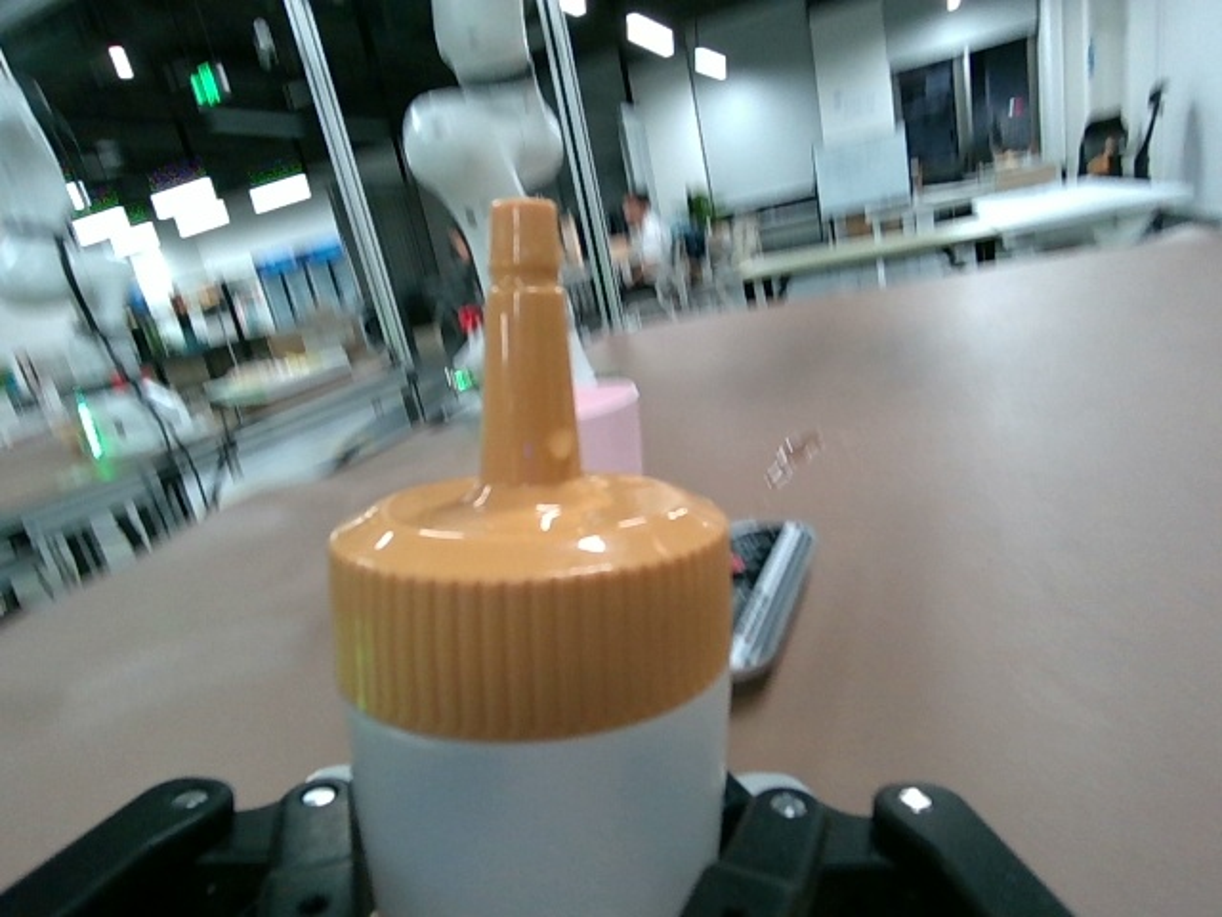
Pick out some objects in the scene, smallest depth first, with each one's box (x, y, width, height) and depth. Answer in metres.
1. pink cup: [575, 380, 68, 96], 0.356 m
2. remote control: [729, 520, 86, 162], 0.388 m

